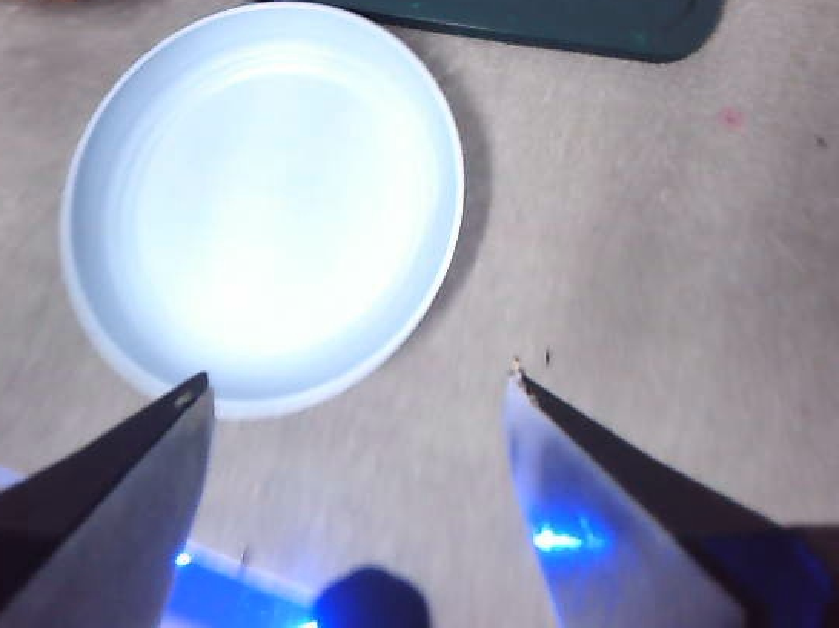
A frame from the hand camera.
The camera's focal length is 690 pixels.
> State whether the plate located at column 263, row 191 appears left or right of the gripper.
left
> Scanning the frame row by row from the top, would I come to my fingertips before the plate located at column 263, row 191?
no
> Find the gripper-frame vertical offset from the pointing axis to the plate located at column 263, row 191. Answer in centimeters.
down 2.4 cm
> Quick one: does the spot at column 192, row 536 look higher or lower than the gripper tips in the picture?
lower
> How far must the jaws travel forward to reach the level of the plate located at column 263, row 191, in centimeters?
23.6 cm
